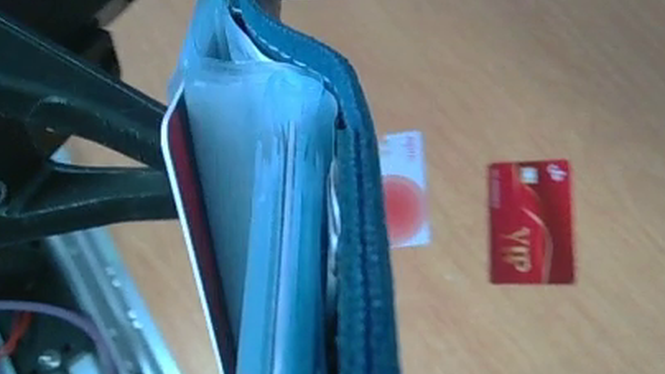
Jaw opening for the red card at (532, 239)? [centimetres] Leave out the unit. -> 5.1
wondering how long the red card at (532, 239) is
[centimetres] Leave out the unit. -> 8.2
